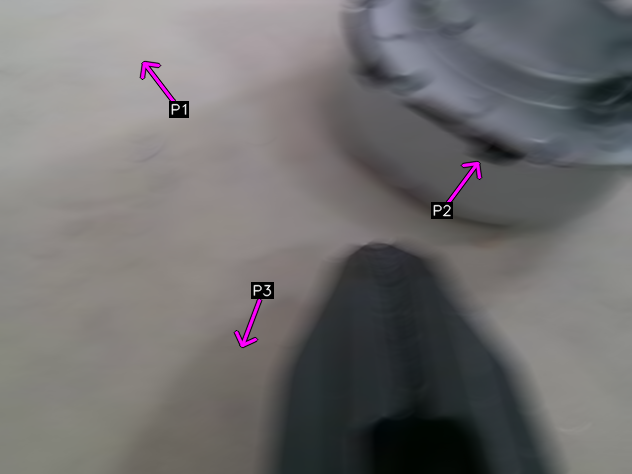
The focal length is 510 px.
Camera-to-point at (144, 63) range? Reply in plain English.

The point at (144, 63) appears at a camera distance of 0.15m.

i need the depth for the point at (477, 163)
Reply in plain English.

The scene depth at the point at (477, 163) is 0.11m.

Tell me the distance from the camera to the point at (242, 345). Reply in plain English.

The distance between the lens and the point at (242, 345) is 0.10m.

